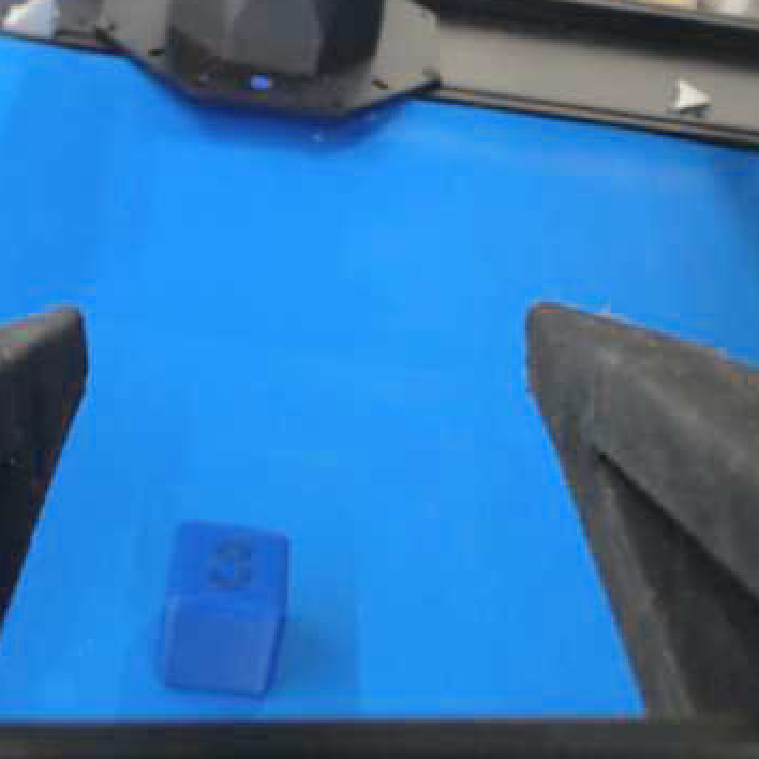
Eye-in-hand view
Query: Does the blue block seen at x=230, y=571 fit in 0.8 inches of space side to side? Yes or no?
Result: no
